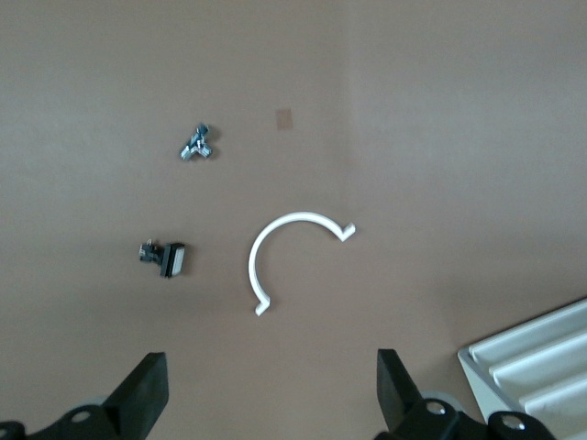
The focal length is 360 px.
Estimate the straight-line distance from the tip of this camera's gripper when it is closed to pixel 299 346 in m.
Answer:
0.43

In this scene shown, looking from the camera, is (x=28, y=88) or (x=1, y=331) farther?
(x=1, y=331)

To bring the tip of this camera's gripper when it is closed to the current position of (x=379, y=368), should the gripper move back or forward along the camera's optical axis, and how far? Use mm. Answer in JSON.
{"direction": "back", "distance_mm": 21}

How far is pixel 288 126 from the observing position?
0.53 m

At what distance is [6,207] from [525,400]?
2.537 feet

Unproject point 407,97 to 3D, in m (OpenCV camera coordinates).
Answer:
(0.166, -0.189, 0.527)

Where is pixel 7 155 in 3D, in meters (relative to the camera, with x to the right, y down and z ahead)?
(-0.434, -0.103, 0.530)

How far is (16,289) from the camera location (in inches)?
21.79

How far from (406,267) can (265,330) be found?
0.24 m

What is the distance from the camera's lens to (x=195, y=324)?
56.4 centimetres

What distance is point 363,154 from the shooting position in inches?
21.11

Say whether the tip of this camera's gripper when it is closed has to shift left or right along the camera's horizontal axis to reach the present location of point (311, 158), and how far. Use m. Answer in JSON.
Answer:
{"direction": "right", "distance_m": 0.033}

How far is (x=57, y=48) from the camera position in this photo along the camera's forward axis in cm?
51.4

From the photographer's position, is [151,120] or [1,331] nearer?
[151,120]

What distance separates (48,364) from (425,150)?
0.69 m

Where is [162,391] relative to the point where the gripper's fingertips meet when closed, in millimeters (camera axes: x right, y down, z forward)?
(-45, 8, -18)

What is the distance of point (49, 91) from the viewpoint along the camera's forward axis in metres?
0.52

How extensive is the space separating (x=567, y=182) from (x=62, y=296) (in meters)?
0.81

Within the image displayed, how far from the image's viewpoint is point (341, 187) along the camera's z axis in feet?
1.78

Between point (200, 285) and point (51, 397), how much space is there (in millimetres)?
311

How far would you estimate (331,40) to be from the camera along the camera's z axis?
20.36 inches

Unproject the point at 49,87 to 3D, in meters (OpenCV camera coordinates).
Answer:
(-0.364, -0.202, 0.520)

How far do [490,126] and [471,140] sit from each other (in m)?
0.04

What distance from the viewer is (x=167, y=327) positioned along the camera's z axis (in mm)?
564
